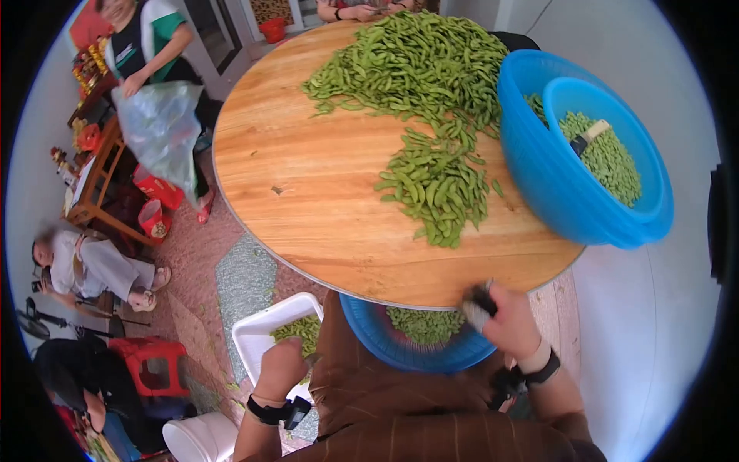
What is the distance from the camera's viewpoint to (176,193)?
126.6 cm

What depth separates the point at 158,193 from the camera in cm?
115.8

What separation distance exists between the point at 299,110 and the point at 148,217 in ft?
5.09

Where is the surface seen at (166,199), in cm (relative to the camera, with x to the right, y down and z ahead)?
(-142.3, -17.8, 123.7)

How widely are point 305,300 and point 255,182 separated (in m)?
0.49

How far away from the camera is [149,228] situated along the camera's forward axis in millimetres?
1176

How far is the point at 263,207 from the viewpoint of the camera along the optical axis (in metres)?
0.40

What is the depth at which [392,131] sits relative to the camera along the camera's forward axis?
0.45m

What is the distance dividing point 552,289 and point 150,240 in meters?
2.77

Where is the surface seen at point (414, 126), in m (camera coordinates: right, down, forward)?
(0.098, -0.198, 0.446)

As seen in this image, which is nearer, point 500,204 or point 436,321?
point 500,204

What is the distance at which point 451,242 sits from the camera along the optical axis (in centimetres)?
35.1

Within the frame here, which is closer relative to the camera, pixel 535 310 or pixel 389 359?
pixel 389 359

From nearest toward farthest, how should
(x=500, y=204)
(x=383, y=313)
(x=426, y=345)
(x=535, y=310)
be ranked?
(x=500, y=204), (x=426, y=345), (x=383, y=313), (x=535, y=310)

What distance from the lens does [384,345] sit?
0.45 meters

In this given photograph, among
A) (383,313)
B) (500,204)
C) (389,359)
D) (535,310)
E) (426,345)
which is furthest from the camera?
(535,310)

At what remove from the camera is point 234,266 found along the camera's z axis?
1168 millimetres

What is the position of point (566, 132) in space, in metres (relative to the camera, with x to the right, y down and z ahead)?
(0.375, -0.173, 0.299)

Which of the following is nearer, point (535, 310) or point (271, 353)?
point (271, 353)

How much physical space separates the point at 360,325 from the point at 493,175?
0.40 meters

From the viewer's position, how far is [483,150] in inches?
16.48

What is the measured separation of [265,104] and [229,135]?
0.12 metres

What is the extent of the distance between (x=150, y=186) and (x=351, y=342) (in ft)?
5.34
